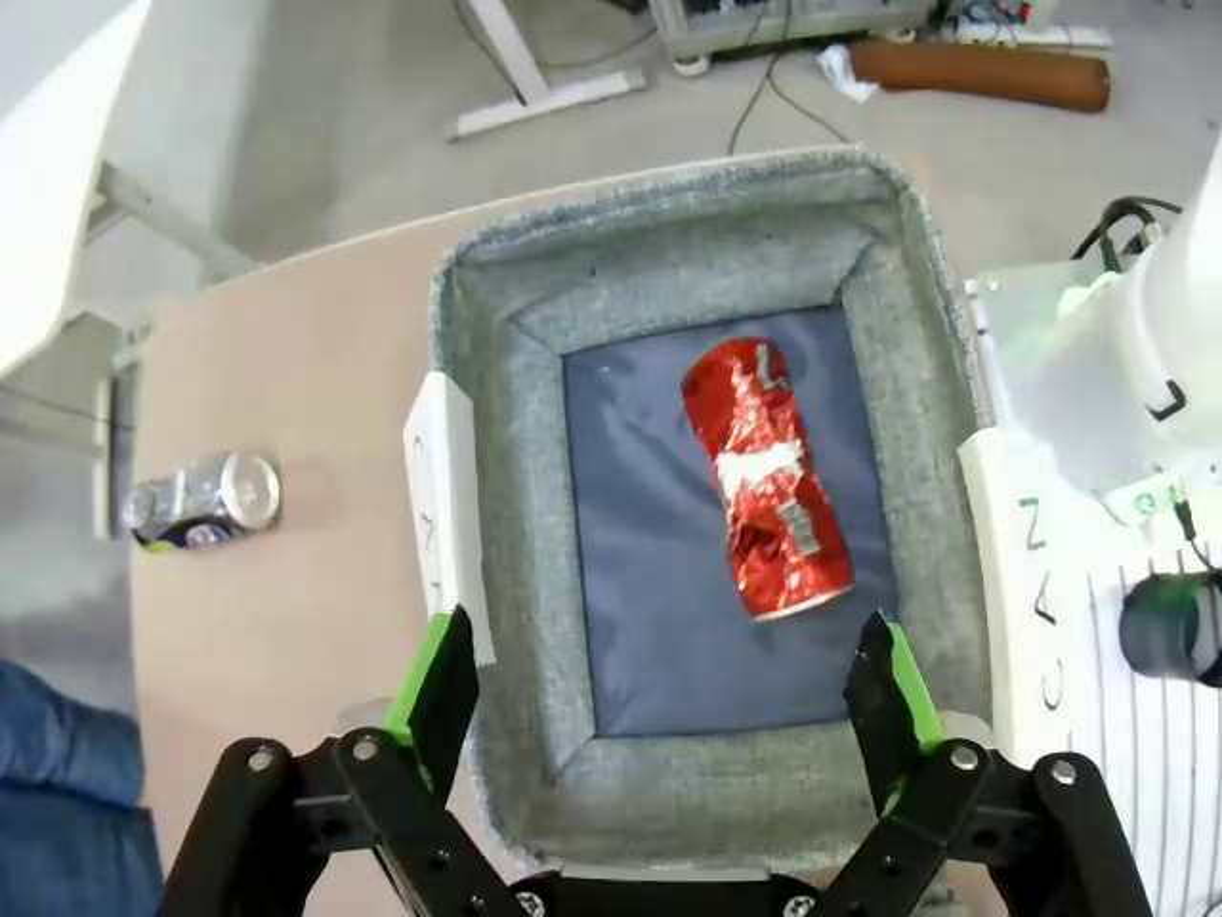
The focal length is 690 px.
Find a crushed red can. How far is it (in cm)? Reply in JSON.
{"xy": [791, 564], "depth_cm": 29.2}
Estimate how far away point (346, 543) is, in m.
0.40
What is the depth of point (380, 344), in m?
0.42
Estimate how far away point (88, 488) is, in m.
1.47
